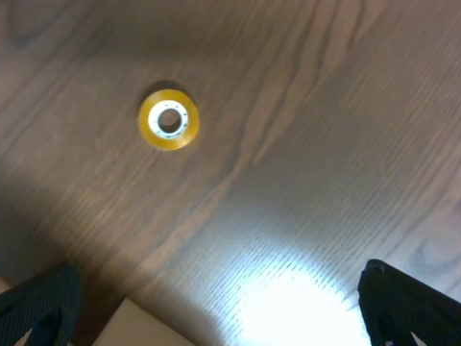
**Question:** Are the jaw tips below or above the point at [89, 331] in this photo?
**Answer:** above

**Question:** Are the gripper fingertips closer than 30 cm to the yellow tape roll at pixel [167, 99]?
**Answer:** yes

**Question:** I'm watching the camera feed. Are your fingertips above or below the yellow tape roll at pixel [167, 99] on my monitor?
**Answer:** below

